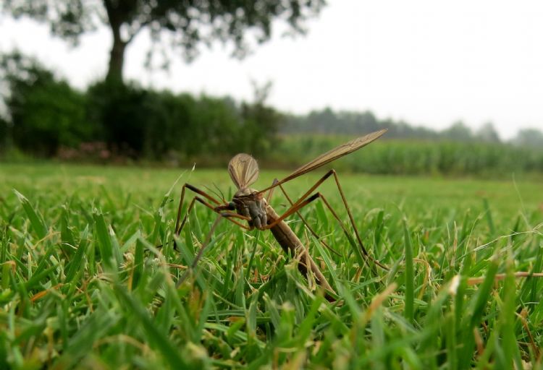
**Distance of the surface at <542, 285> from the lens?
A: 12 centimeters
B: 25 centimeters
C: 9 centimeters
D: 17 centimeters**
C

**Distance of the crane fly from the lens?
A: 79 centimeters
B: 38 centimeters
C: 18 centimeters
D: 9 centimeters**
D

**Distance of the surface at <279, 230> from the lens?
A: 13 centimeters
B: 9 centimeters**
B

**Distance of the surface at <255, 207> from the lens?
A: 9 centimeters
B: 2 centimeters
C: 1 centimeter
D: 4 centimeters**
A

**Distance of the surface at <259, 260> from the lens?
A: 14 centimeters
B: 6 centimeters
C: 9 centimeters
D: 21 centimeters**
C

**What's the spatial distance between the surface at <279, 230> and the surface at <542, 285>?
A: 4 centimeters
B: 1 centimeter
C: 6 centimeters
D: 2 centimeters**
A

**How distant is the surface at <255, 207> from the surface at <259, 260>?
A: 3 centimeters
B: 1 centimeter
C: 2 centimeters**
B

